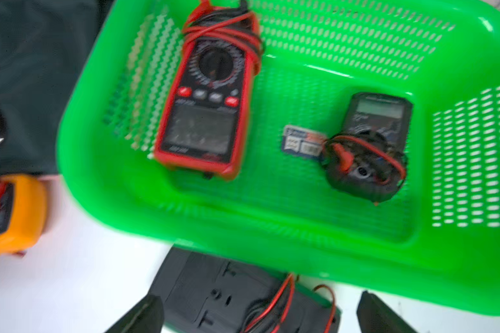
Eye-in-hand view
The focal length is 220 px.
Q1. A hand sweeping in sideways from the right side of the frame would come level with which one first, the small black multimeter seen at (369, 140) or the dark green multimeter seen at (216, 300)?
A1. The small black multimeter

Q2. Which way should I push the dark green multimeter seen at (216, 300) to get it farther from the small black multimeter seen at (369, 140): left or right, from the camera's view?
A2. Left

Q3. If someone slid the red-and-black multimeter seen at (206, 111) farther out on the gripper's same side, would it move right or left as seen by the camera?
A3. Left

